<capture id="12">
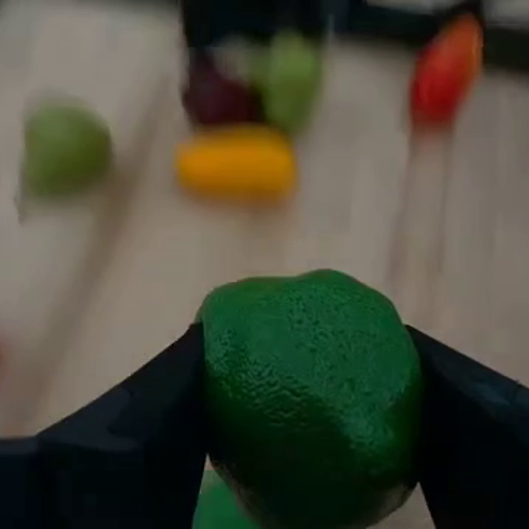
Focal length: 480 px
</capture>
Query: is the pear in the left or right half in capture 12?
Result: left
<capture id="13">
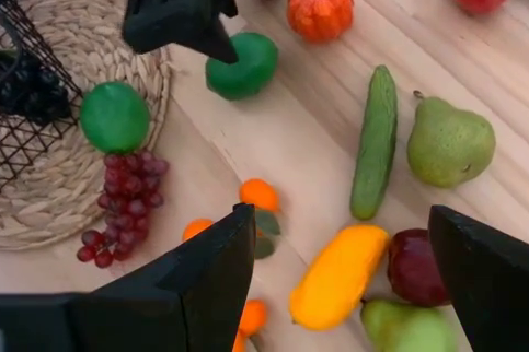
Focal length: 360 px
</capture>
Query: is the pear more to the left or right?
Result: right
